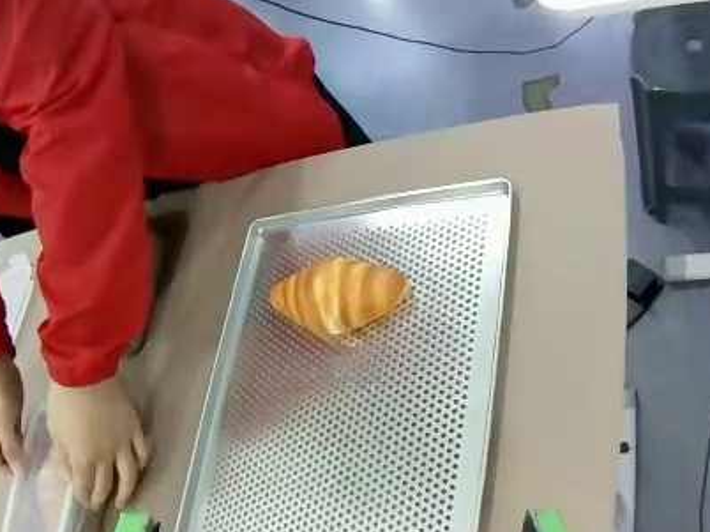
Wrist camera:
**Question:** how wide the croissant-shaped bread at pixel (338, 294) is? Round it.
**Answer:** roughly 3 in

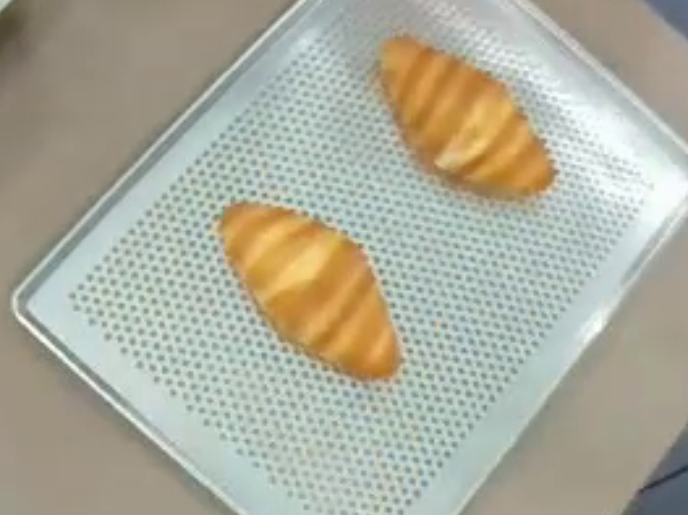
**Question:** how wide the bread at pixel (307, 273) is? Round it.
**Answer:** roughly 3 in

